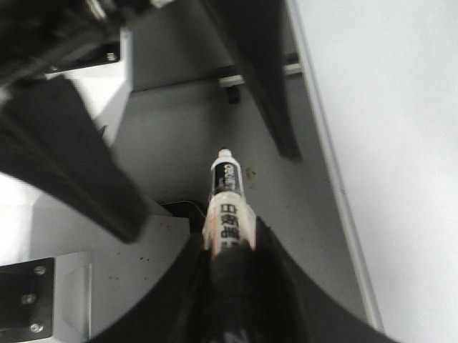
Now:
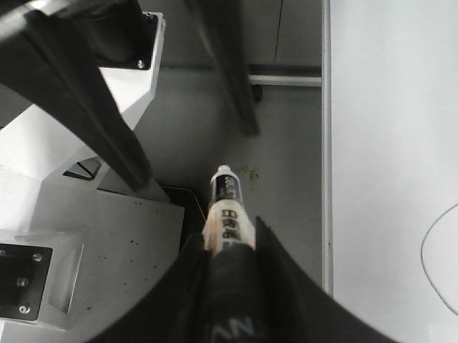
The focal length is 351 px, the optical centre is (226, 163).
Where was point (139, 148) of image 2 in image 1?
moved
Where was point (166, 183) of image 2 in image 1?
[165, 201]
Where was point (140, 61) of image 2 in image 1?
[111, 54]
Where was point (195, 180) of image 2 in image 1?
[194, 193]
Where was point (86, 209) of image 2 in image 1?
[87, 229]
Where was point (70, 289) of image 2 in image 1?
[87, 312]
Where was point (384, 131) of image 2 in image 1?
[368, 64]
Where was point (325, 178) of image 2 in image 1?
[321, 133]
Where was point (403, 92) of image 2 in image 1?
[378, 21]
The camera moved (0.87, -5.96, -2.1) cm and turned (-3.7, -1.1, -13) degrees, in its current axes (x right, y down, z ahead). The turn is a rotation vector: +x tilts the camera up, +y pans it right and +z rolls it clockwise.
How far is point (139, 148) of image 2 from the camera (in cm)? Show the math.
Match in image 1: it moved, so can't triangulate
Estimated depth ~ 15.2 cm
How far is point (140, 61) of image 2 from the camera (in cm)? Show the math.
Match in image 1: (111, 54)
Lens distortion: small
Corrected for the turn = (111, 54) rotated by (3.7, 1.1, 13) degrees = (146, 6)
Disparity in y = 6 - 61 = -55 px
Pixels from centre = 6 - 163 = -157 px
Depth = (focal length * move down - pixels from centre * move ahead) / disparity = (351 * (-5.96) - (-157) * (-2.1)) / (-55) = (-2091.96 - 329.7) / (-55) = -2421.66 / (-55) = 44.0 cm
